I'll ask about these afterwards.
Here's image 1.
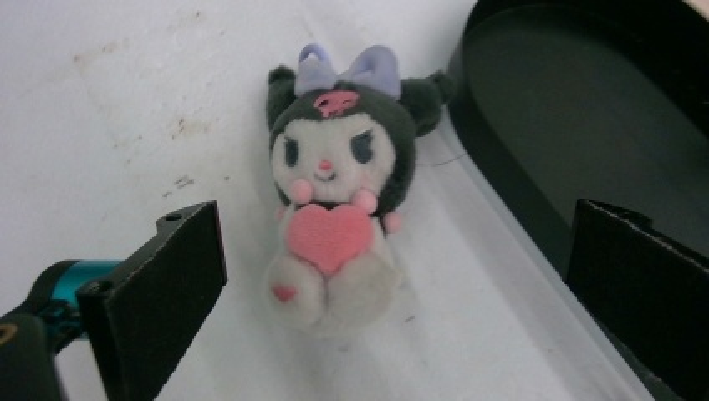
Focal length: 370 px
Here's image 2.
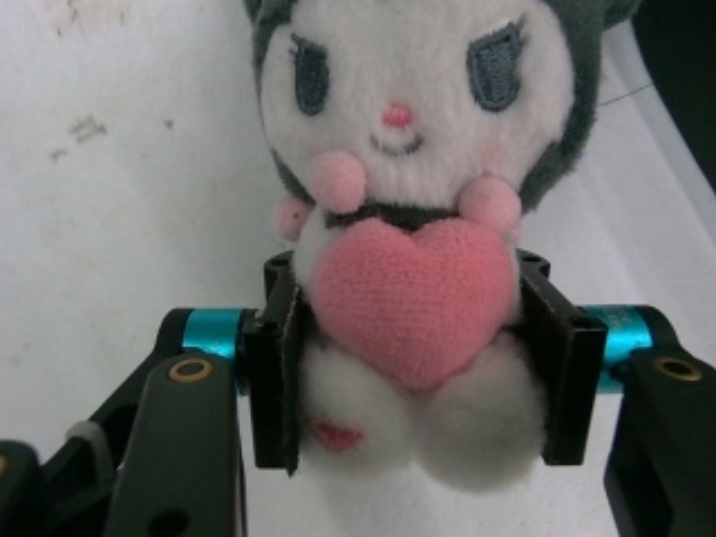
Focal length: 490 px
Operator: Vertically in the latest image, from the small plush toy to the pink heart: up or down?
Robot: Down.
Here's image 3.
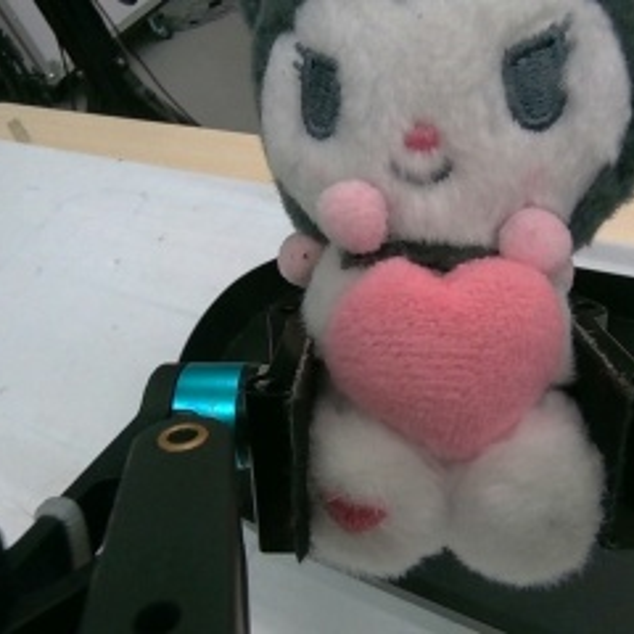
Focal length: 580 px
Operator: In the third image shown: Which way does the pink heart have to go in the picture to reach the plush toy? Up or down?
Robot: Up.
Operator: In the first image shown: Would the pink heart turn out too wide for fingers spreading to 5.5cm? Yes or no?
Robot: No.
